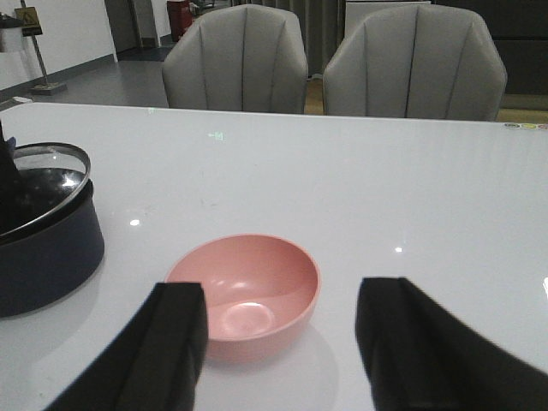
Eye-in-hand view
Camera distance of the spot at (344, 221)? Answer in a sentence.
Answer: The spot at (344, 221) appears at a camera distance of 21.1 inches.
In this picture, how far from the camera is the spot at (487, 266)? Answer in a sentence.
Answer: Looking through the camera, the spot at (487, 266) is about 17.6 inches away.
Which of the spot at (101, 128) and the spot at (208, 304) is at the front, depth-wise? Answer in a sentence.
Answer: Weighing the spot at (101, 128) against the spot at (208, 304) for camera distance, the nearer is the spot at (208, 304).
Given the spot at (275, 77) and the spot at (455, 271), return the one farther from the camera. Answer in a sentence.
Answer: Of the spot at (275, 77) and the spot at (455, 271), the camera is farther from the spot at (275, 77).
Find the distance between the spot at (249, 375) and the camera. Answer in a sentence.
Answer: Measured from the camera, the spot at (249, 375) is 13.6 inches away.
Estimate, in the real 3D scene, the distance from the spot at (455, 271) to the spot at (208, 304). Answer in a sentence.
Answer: The distance of the spot at (455, 271) from the spot at (208, 304) is about 10.1 inches.
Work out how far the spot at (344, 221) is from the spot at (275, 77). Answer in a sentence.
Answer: distance from the spot at (344, 221) to the spot at (275, 77) is roughly 33.7 inches
